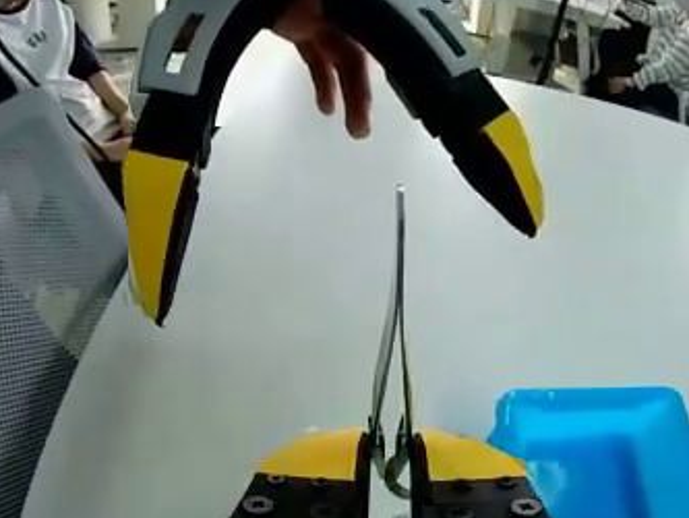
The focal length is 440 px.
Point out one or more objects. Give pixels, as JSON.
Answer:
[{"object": "tweezers", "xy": [394, 311]}]

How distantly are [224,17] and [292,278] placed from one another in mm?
218

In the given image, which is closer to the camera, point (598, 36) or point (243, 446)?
point (243, 446)

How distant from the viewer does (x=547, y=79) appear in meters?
2.075

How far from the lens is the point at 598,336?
0.957ft

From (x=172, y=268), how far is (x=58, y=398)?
0.230 meters

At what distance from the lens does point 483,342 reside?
28.9 centimetres

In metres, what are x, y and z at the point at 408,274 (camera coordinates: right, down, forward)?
(0.049, 0.012, 0.333)

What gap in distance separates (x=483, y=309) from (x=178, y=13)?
0.894 ft

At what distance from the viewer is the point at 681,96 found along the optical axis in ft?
4.921

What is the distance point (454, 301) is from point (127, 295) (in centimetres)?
24.5

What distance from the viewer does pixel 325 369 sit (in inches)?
10.64

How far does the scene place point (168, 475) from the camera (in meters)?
0.212

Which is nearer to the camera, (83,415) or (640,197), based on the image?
(83,415)

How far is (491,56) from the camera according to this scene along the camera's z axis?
2.570m

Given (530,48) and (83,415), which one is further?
(530,48)

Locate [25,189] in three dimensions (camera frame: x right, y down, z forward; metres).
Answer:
(-0.229, -0.044, 0.249)

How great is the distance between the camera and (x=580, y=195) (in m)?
0.425
